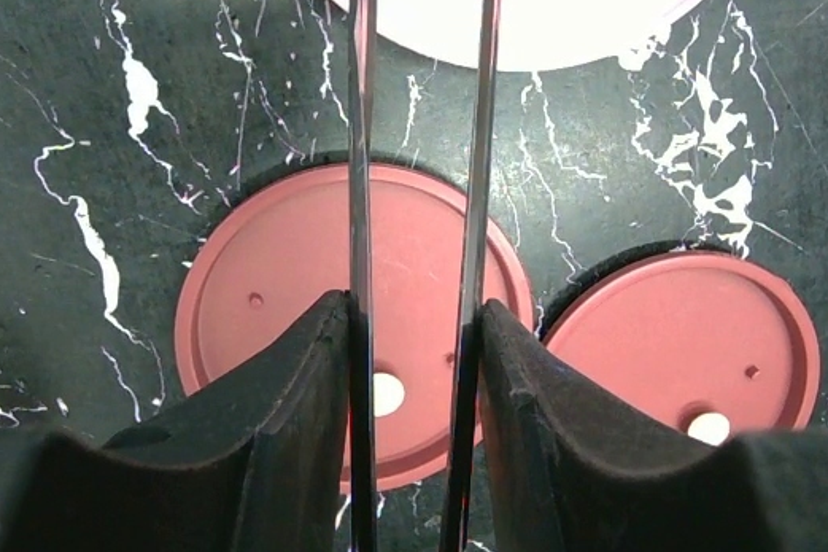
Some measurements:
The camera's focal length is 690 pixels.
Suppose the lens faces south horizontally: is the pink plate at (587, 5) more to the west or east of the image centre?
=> west
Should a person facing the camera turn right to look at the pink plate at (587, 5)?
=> no
